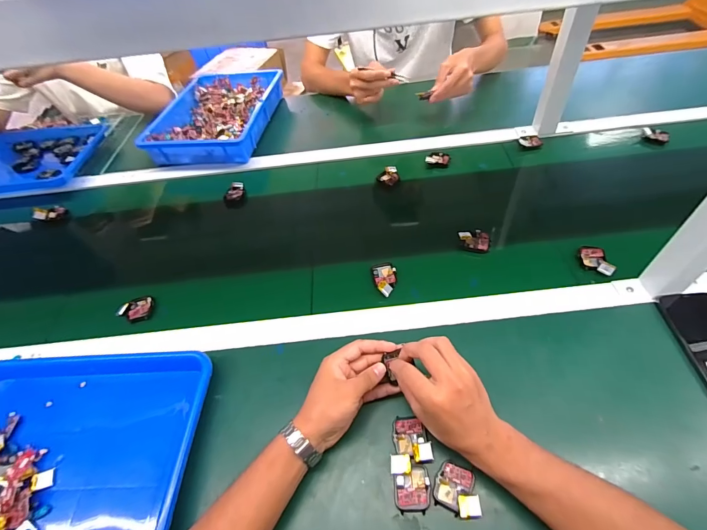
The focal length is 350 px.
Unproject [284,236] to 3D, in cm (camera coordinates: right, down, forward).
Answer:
(-15.0, -6.2, 80.1)

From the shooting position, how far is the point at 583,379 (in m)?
0.42

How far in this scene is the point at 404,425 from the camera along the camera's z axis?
409 mm

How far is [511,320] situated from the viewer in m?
0.47

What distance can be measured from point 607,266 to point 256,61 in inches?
92.23

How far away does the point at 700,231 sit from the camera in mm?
394

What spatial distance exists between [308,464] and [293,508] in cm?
5.6

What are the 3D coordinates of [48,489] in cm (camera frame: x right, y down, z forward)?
(-34.5, 25.7, 42.0)

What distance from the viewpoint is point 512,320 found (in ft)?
1.53

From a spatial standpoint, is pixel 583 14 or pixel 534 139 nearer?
pixel 583 14

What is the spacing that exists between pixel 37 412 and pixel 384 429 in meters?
0.45

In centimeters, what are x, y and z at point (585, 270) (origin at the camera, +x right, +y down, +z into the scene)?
(35.9, 0.9, 51.9)

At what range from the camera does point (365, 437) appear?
1.375ft

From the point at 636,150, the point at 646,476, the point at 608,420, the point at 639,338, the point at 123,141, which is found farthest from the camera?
the point at 123,141

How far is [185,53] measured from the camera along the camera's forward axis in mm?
2165

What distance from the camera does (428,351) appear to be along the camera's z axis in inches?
14.26

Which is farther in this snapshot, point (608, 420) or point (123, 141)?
point (123, 141)

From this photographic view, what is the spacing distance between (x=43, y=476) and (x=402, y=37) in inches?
44.04

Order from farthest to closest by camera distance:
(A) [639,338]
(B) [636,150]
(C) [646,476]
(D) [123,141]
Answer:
1. (D) [123,141]
2. (B) [636,150]
3. (A) [639,338]
4. (C) [646,476]

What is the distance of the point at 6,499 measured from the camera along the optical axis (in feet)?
1.33

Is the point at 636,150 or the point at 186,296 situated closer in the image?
the point at 186,296

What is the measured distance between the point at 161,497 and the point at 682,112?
3.178ft

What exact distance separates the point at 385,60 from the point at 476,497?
1055 millimetres
